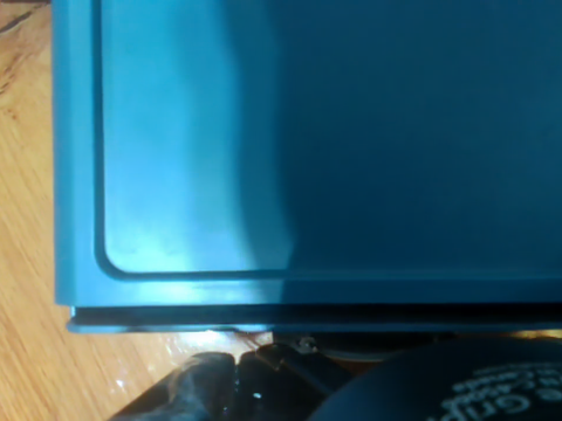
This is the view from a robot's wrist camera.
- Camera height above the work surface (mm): 238
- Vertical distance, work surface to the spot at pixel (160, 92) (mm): 72
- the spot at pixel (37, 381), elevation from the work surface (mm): 0
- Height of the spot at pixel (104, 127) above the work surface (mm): 73
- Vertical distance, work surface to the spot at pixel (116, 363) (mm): 0
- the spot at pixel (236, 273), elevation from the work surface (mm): 75
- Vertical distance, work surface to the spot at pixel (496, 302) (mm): 75
